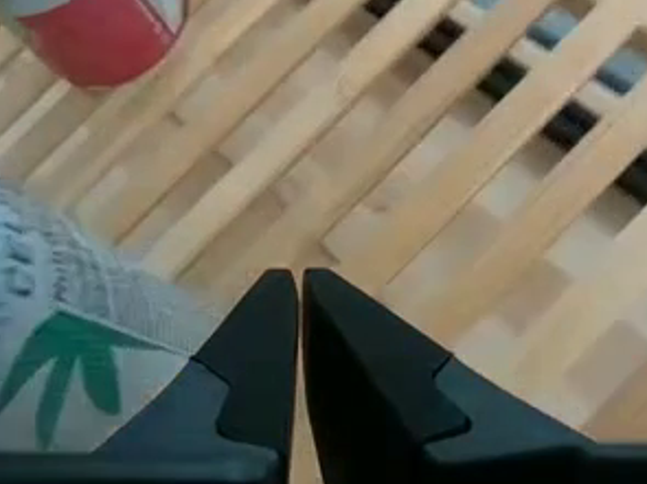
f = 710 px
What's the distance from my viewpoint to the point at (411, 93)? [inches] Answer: 9.7 inches
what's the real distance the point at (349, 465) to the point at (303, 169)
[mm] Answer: 177 millimetres
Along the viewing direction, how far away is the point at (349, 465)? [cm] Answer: 8.2 centimetres
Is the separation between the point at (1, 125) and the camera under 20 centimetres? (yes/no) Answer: No
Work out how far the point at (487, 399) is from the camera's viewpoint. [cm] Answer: 7.0 centimetres
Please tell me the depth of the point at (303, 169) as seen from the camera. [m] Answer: 0.251 metres
